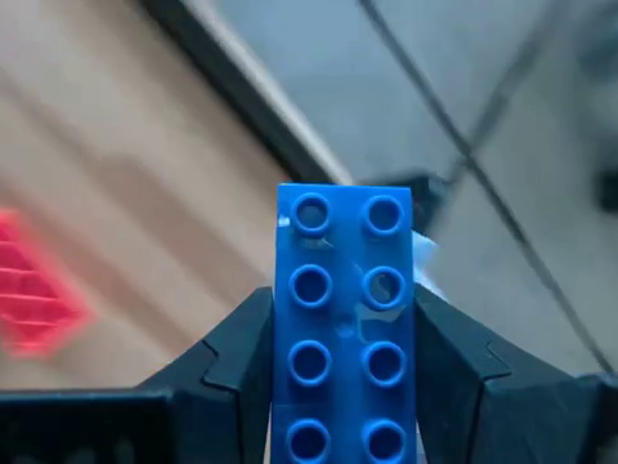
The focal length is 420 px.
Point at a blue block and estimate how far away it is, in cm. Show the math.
Position in the image: (344, 315)
Opposite edges: (274, 323), (413, 323)
Span in the image = 413 − 274 = 139 px
Actual span ≈ 2.9 cm
Depth = focal length × actual span / span in the image = 420 × 2.9 / 139 = 8.8 cm
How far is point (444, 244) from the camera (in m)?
1.706
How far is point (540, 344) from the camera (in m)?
2.016
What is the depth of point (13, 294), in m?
0.191
